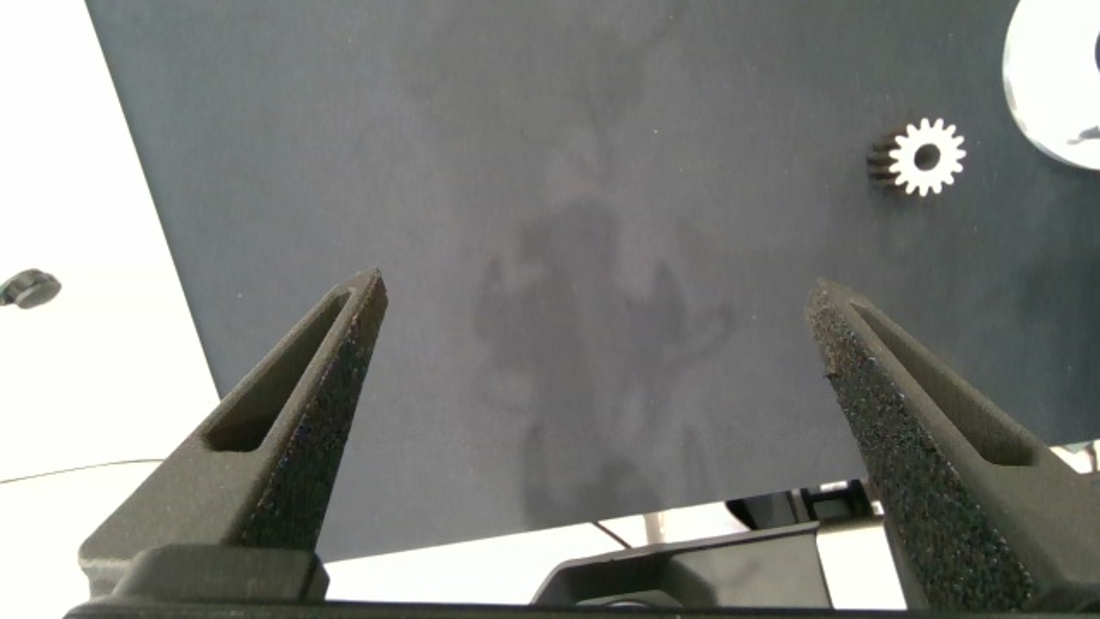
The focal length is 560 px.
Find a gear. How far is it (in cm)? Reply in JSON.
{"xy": [915, 157], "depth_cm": 32.5}
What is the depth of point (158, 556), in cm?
6.2
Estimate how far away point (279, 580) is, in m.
0.061
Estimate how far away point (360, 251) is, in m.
0.361
